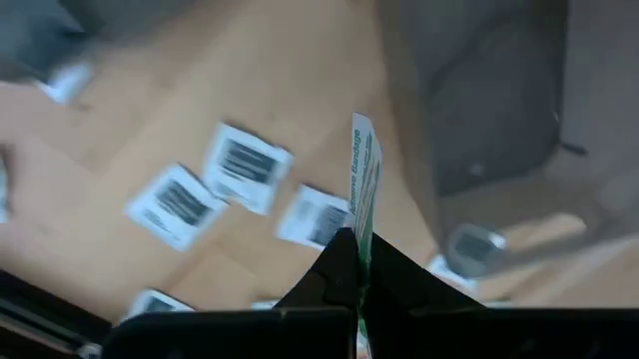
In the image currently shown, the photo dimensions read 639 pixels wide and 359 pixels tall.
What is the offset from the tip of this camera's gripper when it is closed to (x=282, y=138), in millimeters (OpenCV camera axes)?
(-38, -50, 112)

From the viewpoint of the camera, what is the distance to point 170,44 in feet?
0.625

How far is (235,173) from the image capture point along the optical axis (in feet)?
0.745

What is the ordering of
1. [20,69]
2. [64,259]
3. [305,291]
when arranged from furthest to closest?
1. [64,259]
2. [20,69]
3. [305,291]

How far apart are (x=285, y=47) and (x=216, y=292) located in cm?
20.0

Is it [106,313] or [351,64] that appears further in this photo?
[106,313]

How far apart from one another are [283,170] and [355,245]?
0.148 meters

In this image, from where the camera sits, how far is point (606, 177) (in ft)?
0.861

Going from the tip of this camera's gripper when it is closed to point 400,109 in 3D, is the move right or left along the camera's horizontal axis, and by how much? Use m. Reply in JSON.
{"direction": "right", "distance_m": 0.044}

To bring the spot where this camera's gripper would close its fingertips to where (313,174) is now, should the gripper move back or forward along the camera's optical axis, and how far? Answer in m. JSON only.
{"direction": "forward", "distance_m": 0.125}

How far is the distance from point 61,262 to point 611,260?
0.475 m

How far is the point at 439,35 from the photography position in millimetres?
204

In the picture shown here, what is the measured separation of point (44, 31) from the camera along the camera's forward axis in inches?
7.10

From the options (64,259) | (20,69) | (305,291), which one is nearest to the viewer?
(305,291)

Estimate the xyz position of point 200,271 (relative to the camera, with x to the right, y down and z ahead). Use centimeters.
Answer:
(-9.8, 7.1, 25.8)

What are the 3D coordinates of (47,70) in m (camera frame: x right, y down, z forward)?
(-0.162, -0.067, 0.188)

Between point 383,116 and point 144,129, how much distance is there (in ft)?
0.522

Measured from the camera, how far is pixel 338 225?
25.4 centimetres

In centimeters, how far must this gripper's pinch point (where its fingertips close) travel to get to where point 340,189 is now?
13.3

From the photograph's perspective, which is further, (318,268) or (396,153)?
(396,153)

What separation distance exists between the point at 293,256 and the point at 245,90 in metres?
0.134

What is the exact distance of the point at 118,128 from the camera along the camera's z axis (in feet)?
0.679

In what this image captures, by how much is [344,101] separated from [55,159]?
19.5 centimetres

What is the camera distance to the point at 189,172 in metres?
0.224

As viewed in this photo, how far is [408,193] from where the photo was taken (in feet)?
0.819

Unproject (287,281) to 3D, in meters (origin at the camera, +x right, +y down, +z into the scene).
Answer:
(-0.030, 0.083, 0.272)

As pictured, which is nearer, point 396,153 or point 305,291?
point 305,291
